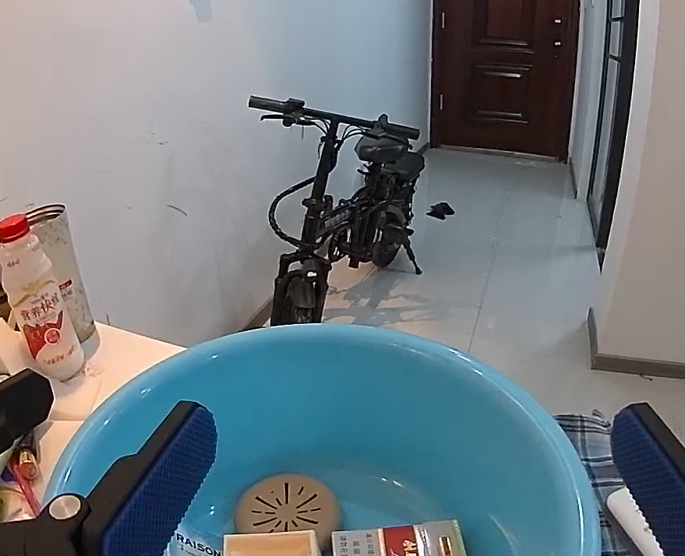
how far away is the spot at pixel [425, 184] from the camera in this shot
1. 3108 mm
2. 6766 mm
1. 3108 mm

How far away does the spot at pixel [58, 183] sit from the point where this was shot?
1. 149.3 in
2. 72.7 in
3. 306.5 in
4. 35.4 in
4. 35.4 in

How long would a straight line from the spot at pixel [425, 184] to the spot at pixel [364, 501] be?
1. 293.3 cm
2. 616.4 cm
1. 293.3 cm

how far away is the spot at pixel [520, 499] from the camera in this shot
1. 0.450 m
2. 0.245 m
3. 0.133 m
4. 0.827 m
2. 0.245 m

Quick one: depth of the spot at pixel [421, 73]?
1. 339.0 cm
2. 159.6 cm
1. 339.0 cm

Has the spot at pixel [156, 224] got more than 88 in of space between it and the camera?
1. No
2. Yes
1. No

